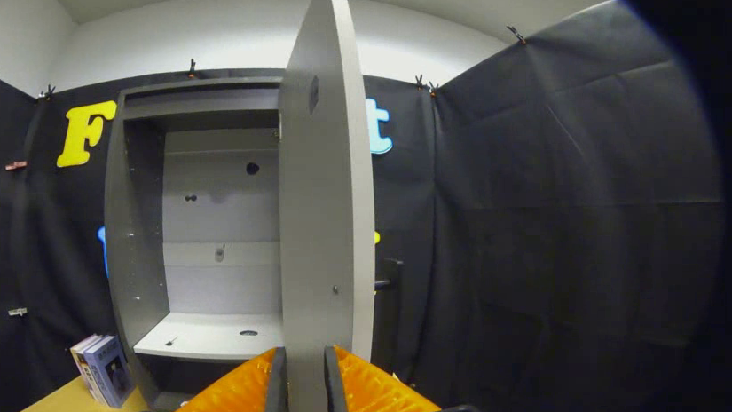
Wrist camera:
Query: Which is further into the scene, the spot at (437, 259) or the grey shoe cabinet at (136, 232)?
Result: The spot at (437, 259)
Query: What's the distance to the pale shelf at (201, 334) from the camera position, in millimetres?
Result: Approx. 497 millimetres
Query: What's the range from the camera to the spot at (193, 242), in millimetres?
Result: Approx. 658 millimetres
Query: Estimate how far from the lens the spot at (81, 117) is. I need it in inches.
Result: Approx. 25 inches
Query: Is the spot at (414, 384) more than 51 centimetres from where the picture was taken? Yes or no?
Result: Yes
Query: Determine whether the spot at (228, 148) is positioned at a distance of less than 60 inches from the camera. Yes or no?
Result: Yes
